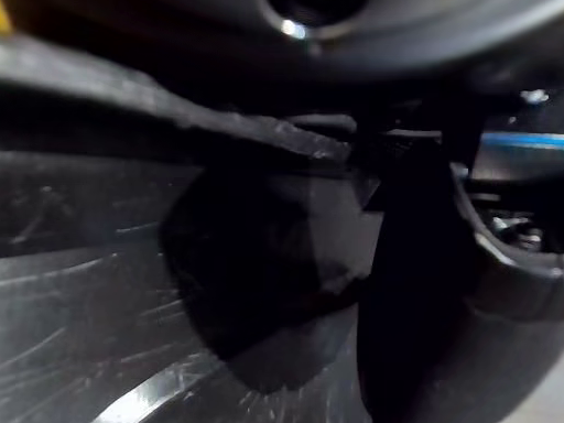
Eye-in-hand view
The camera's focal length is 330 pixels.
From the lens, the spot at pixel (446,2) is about 4.1 cm away.
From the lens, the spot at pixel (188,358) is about 6.3 cm away.
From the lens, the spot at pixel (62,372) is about 4.7 cm away.
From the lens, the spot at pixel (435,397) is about 6.0 cm away.
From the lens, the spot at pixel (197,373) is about 6.4 cm away.
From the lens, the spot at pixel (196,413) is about 6.6 cm away.
